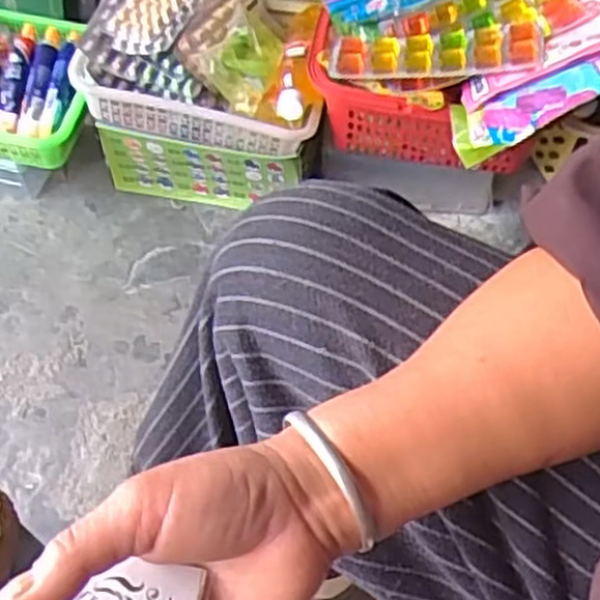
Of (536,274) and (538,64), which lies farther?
(538,64)

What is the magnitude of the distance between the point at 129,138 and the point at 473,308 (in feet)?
2.220

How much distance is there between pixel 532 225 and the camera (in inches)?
13.20

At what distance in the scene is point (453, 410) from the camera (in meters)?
0.302

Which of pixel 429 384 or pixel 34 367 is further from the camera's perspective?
pixel 34 367

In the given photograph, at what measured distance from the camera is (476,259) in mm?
386

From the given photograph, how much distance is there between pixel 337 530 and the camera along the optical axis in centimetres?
29.8

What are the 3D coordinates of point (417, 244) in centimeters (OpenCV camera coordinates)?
(5.6, -2.6, 38.5)

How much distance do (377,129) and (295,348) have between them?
0.557 m

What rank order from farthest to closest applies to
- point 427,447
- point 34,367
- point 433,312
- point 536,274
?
point 34,367 > point 433,312 > point 536,274 > point 427,447

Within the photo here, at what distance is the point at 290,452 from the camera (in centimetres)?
30.0

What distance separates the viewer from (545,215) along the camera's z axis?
329 mm

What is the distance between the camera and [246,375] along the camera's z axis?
1.294ft

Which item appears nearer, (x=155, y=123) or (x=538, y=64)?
(x=538, y=64)

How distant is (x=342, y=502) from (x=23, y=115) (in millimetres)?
743

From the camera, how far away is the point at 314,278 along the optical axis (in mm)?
373

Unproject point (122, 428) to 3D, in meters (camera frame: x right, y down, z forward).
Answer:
(-0.191, 0.140, 0.846)

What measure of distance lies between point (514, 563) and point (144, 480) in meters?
0.187

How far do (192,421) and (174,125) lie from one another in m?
0.457

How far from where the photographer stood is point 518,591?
0.363 m

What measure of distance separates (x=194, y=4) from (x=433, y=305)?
2.214 ft

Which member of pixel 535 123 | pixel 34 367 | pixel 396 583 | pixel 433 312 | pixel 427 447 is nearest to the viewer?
pixel 427 447

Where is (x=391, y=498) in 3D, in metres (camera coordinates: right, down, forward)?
(0.036, 0.078, 0.303)
